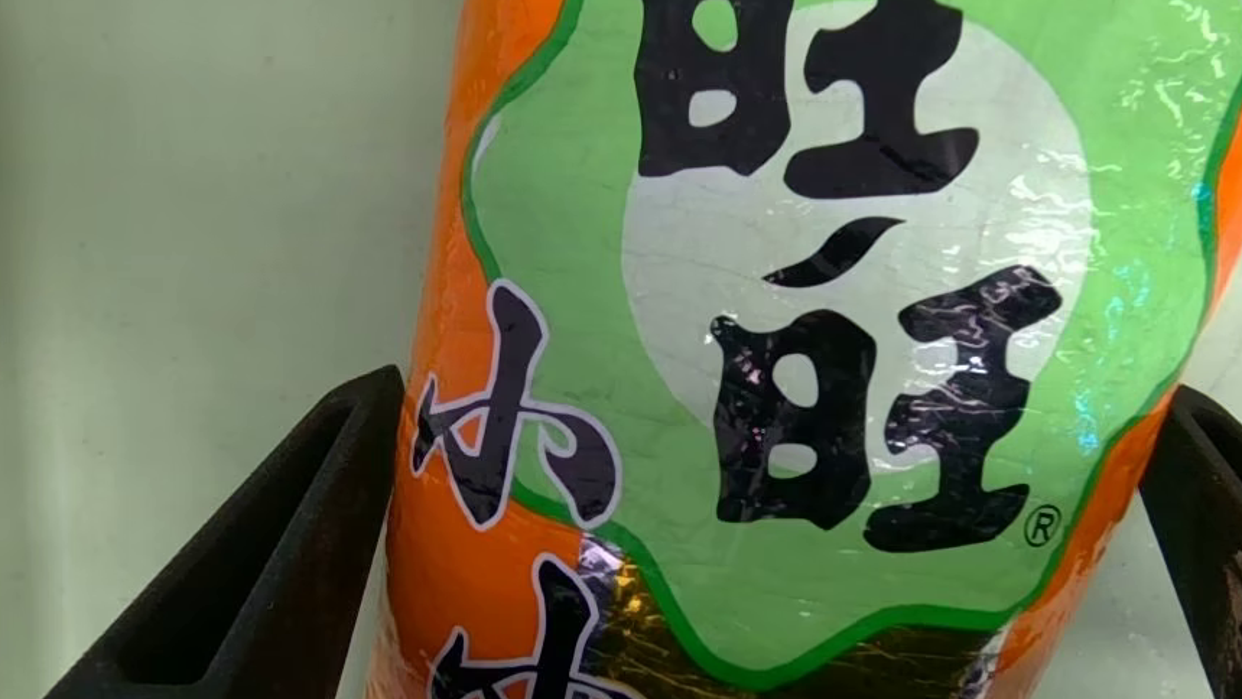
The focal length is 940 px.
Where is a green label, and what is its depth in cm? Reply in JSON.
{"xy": [848, 153], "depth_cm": 7.7}
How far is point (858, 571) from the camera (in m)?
0.081
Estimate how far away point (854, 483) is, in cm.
7.9
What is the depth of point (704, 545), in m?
0.083
